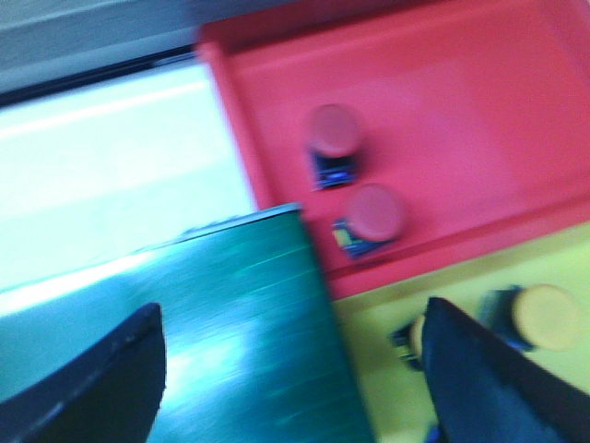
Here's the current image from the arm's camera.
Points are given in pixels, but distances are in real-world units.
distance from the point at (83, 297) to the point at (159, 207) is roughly 10.9 cm
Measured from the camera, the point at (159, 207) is 36.7 cm away.
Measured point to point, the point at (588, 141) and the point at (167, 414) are 37.8 cm apart.
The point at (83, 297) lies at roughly 27.5 cm from the camera.
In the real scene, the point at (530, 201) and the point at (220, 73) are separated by 26.8 cm, point to point.
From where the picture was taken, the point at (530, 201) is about 36.2 cm away.
